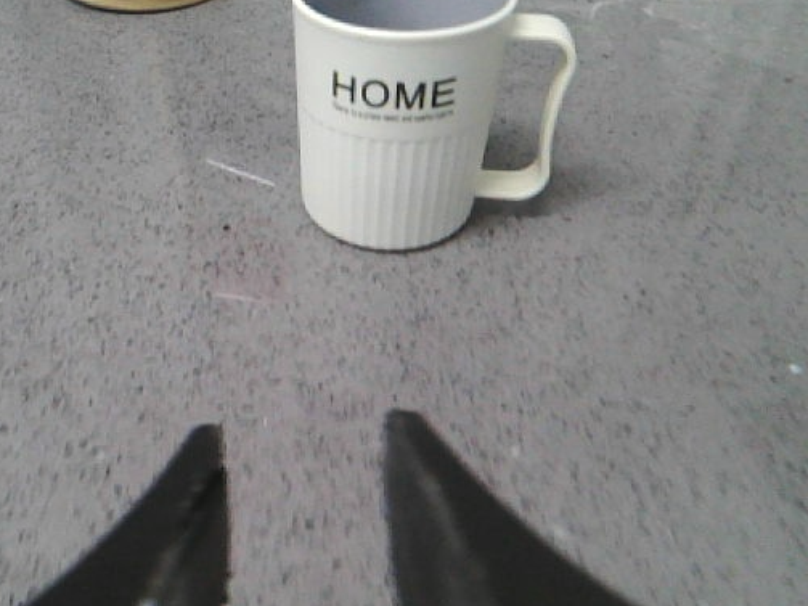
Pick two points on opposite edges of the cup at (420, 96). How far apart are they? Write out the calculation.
Real span ≈ 10.2 cm
Edges: (298, 103), (564, 90)
Span in pixels = √((564 − 298)² + (103 − 90)²) = 266 px
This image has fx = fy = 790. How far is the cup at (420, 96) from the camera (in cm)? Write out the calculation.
Distance from the camera = focal length × real span ÷ span in pixels = 790 × 10.2 ÷ 266 = 30.3 cm
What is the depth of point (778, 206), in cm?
35.0
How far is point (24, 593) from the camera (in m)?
0.22
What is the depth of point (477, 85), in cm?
28.7
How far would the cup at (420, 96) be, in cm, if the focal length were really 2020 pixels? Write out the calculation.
Distance from the camera = focal length × real span ÷ span in pixels = 2020 × 10.2 ÷ 266 = 77.5 cm
